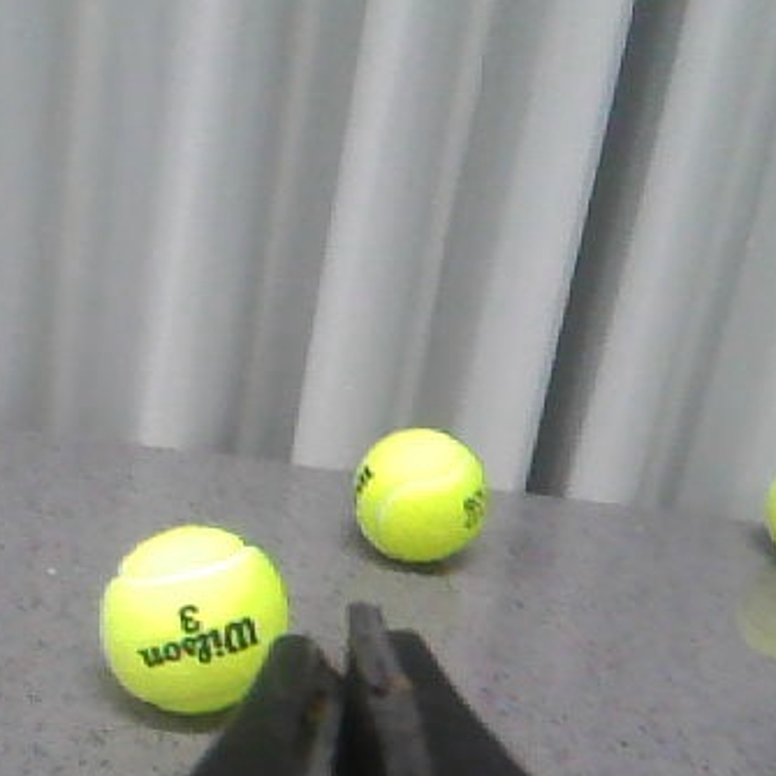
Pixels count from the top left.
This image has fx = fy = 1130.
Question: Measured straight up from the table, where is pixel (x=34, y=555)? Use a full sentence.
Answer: Pixel (x=34, y=555) is 0.0 centimetres above the table.

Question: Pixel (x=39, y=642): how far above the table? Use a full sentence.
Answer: Pixel (x=39, y=642) is 0.0 centimetres above the table.

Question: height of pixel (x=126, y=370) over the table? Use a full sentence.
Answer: Measured up from the table, pixel (x=126, y=370) is at 4.1 centimetres.

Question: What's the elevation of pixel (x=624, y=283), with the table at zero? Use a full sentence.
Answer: Relative to the table, the height of pixel (x=624, y=283) is 13.3 centimetres.

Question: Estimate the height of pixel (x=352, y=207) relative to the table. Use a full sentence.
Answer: Measured up from the table, pixel (x=352, y=207) is at 15.6 centimetres.

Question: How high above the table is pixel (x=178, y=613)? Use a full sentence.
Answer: Pixel (x=178, y=613) is 4.9 centimetres above the table.

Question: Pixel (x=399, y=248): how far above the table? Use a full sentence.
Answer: Relative to the table, the height of pixel (x=399, y=248) is 13.5 centimetres.

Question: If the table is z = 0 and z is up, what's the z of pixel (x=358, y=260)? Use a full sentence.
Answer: Measured up from the table, pixel (x=358, y=260) is at 12.7 centimetres.

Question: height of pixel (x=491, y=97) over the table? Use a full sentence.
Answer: Measured up from the table, pixel (x=491, y=97) is at 22.4 centimetres.

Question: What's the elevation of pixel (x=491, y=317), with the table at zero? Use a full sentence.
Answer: Pixel (x=491, y=317) is 10.1 centimetres above the table.

